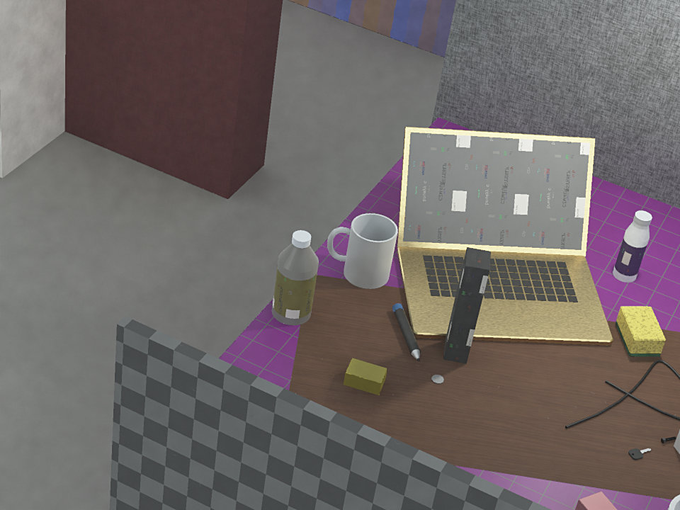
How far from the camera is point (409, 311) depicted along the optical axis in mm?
2433

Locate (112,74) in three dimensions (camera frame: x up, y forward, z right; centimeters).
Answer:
(46.0, 363.7, -57.9)

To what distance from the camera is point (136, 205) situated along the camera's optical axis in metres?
3.615

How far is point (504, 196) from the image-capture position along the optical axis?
2.584 meters

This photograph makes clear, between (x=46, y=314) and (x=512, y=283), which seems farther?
(x=46, y=314)

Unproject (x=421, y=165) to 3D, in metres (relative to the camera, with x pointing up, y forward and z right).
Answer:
(0.160, 2.557, 0.146)

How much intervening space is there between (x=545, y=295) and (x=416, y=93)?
1783mm

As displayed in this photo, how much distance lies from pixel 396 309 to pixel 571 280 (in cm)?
34.6

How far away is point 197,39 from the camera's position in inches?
135.82

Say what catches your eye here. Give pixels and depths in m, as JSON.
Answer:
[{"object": "key", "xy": [637, 453], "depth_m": 2.246}, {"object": "laptop", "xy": [507, 218], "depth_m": 2.589}]

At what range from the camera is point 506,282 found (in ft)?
8.282

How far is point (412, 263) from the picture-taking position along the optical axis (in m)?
2.536

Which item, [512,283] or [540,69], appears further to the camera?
[540,69]

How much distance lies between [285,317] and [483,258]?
35.1 cm

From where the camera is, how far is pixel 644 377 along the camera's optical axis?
7.834 ft

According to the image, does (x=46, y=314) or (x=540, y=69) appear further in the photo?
(x=46, y=314)

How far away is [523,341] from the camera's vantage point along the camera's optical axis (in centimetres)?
242.1

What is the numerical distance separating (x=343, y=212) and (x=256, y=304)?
17.72 inches
